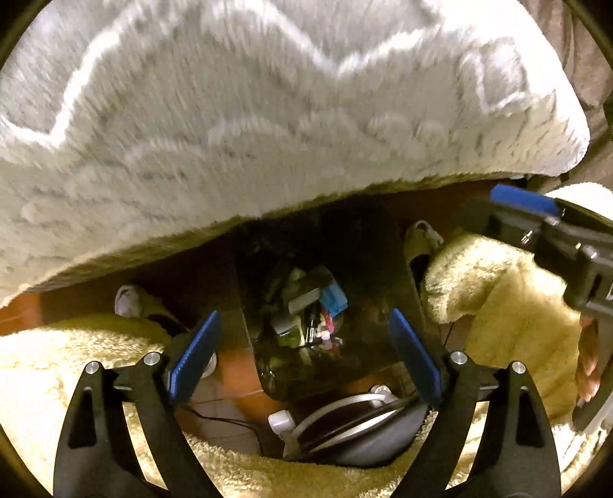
**Pixel x=210, y=130 from the grey patterned cushion seen at x=268, y=115, distance?**
Roughly 2.0 centimeters

